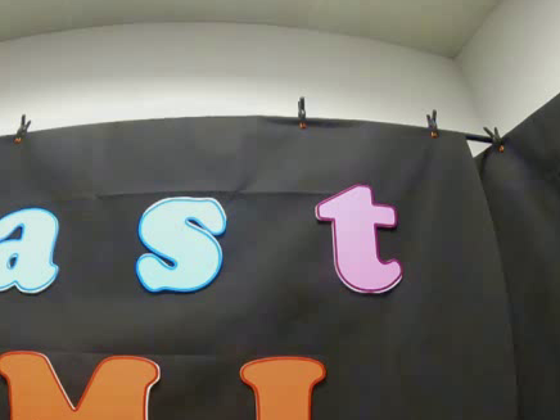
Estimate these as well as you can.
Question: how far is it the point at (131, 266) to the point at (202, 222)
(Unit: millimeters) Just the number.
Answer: 230

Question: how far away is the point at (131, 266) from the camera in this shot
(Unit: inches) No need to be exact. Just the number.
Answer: 39

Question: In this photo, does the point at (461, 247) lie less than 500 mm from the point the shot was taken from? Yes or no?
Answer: no

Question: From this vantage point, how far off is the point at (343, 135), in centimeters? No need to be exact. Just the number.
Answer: 137

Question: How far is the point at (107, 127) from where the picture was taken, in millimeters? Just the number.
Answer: 1299

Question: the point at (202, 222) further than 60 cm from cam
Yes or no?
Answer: yes

